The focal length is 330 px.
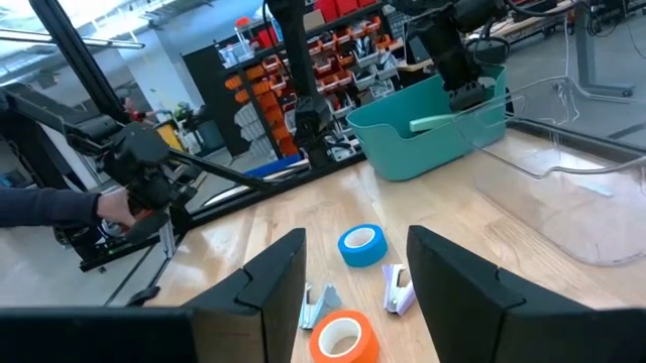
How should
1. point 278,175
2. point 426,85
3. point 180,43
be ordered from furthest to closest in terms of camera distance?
point 180,43 > point 278,175 > point 426,85

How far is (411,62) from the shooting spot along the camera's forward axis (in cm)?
228.9

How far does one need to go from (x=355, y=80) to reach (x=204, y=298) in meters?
2.428

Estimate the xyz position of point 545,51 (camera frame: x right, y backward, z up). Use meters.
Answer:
(2.473, -3.638, 1.486)

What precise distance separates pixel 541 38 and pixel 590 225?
5072 millimetres

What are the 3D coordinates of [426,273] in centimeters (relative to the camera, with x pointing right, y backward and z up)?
(2.8, -8.9, -2.5)

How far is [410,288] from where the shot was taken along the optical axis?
335 millimetres

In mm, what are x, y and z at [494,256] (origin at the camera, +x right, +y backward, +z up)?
(184, -354, -79)

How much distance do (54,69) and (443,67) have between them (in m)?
5.445

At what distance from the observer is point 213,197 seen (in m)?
0.875

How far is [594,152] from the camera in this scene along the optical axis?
44.4 cm

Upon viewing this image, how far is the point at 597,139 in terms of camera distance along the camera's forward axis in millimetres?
448

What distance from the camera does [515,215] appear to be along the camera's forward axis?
40.0 centimetres

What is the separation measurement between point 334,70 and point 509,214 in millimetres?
2226

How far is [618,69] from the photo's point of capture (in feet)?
9.338

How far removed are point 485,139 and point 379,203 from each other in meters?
0.222

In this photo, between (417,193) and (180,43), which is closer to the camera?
(417,193)

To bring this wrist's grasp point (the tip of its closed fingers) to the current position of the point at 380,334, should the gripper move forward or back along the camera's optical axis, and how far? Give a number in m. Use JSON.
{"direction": "forward", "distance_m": 0.212}

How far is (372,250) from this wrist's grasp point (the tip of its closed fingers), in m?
0.318

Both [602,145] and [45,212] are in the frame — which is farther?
[45,212]

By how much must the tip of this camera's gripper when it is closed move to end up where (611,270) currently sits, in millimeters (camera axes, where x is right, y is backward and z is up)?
(243, -179, -58)

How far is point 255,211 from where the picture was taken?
72.8 centimetres

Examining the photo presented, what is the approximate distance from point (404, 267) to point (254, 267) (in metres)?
0.317

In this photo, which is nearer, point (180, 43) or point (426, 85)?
point (426, 85)

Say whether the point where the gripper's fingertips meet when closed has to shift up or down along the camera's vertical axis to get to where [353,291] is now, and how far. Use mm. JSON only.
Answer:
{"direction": "down", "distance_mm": 110}

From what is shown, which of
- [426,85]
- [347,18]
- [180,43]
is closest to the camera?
[426,85]

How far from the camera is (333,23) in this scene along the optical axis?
224.1 centimetres
